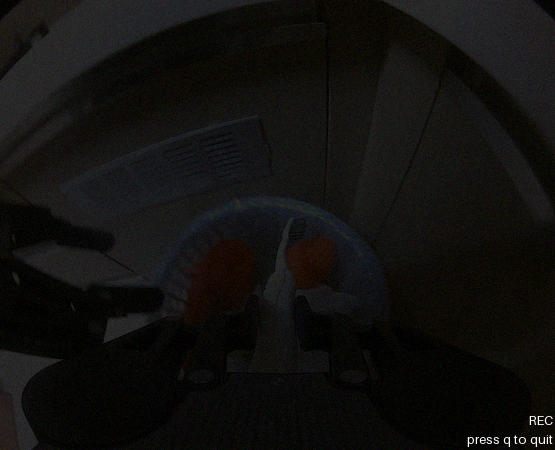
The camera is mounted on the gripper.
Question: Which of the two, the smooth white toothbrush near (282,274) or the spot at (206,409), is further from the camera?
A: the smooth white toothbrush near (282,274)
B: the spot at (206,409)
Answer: A

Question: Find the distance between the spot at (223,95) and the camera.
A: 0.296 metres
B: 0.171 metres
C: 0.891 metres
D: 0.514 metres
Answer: B

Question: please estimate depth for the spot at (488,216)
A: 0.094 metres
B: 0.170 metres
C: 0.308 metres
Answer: A

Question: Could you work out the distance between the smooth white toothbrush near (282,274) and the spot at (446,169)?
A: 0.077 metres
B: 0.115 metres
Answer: B

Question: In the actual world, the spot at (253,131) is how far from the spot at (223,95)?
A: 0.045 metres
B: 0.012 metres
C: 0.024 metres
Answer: A

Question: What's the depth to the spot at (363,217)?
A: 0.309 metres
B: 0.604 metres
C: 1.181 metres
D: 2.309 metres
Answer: A

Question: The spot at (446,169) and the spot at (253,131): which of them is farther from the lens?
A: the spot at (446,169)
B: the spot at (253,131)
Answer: B

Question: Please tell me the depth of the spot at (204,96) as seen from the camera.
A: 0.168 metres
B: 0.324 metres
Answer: A

